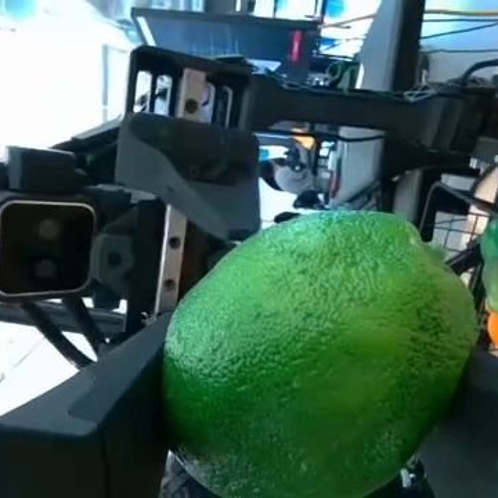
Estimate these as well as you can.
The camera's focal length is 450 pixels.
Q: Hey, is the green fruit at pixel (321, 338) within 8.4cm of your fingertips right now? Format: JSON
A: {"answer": true}
